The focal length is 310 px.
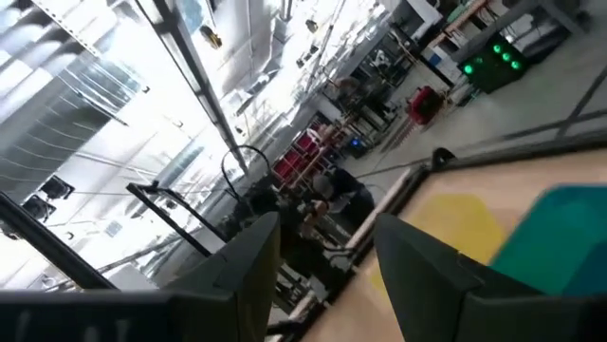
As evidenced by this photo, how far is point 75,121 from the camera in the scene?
255.1cm

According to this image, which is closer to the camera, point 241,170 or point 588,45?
point 588,45

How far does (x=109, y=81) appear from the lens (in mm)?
2662

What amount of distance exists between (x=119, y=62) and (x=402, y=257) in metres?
3.16

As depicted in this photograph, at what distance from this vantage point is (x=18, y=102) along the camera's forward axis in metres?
2.09

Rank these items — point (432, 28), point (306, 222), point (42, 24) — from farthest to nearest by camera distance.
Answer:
point (432, 28) > point (42, 24) > point (306, 222)

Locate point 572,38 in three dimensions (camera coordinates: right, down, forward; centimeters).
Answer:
(255.5, -126.0, 287.7)

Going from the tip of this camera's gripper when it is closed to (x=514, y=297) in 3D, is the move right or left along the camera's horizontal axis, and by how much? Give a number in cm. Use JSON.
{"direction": "right", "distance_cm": 2.4}

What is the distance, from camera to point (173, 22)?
2460 mm

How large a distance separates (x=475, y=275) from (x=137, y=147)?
442.2 cm

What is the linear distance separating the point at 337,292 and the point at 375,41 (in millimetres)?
4980

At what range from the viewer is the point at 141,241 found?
4263 mm

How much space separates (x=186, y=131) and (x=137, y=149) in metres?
0.78

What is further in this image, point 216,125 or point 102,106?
point 216,125

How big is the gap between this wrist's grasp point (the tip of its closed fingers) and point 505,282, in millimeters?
57

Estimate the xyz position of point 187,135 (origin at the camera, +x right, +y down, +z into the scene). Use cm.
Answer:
(-173.5, -53.6, 455.3)

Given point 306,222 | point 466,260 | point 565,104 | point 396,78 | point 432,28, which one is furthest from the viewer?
point 396,78

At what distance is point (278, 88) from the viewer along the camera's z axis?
485.4cm

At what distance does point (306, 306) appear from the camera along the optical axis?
2.634 feet

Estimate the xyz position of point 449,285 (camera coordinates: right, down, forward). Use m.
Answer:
(0.030, 0.024, 0.063)

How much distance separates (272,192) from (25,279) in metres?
3.88

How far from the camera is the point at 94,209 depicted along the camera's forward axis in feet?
12.90

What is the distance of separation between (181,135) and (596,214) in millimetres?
4751

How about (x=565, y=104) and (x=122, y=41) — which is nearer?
(x=565, y=104)

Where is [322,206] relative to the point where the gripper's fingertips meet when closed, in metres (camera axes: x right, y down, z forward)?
(0.031, 0.057, 0.543)

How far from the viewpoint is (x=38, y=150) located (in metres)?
2.34

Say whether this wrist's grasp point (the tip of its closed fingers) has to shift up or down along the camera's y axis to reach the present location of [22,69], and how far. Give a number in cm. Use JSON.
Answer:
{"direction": "up", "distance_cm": 68.9}
